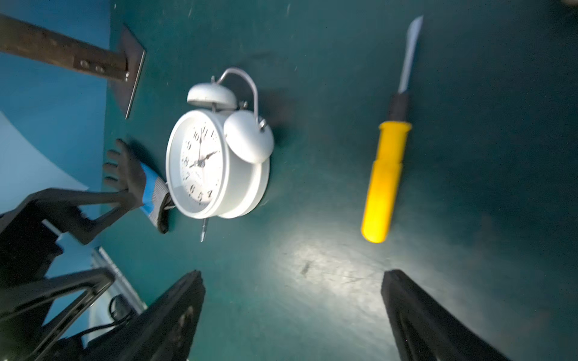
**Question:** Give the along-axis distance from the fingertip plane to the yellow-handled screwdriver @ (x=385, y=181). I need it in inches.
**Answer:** About 2.5 in.

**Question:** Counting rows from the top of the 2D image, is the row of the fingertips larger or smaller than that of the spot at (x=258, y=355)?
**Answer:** Smaller.

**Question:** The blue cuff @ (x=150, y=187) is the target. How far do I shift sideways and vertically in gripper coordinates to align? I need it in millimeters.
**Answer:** 235 mm left, 87 mm down.

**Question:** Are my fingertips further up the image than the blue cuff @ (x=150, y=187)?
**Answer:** No.

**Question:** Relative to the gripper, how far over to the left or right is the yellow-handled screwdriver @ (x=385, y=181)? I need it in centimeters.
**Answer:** 6.8 cm right.

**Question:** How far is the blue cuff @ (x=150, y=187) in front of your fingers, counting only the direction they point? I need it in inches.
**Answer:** About 9.0 in.

